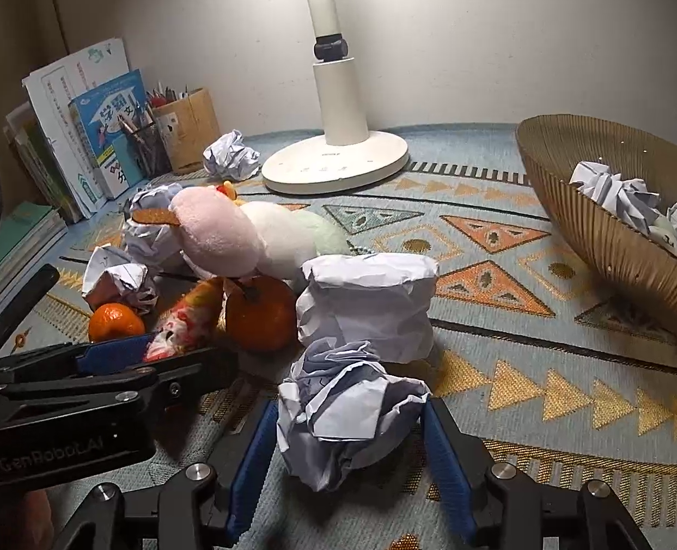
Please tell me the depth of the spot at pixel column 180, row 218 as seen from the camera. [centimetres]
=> about 12.5 centimetres
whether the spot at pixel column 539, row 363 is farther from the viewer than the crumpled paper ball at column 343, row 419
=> yes
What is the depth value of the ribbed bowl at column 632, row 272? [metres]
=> about 0.106 metres
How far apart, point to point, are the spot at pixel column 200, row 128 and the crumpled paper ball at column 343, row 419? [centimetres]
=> about 47.7 centimetres
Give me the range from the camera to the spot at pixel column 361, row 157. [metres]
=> about 0.322 metres
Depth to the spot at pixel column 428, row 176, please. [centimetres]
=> about 30.4 centimetres
